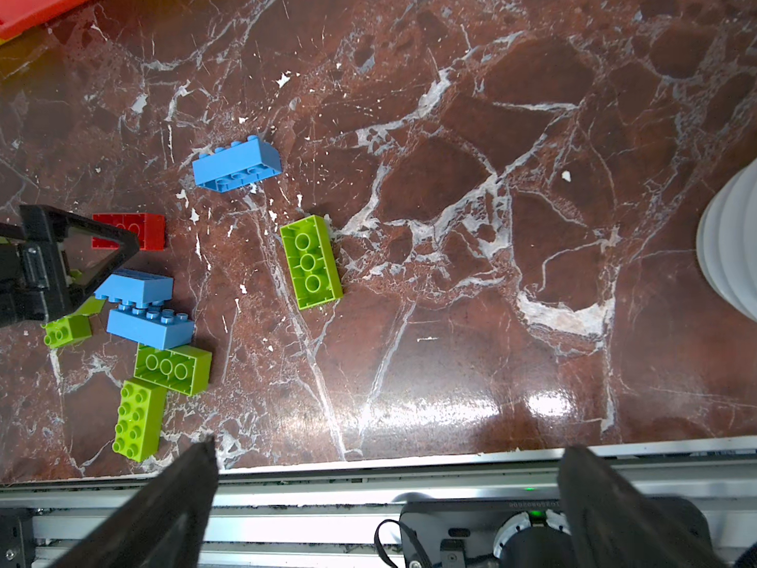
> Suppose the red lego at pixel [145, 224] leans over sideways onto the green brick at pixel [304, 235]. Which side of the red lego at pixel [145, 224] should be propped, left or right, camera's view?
right
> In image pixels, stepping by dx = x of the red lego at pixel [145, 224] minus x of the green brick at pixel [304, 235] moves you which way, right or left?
left
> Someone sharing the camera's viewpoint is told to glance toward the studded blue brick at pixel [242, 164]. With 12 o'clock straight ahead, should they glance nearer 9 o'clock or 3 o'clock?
9 o'clock
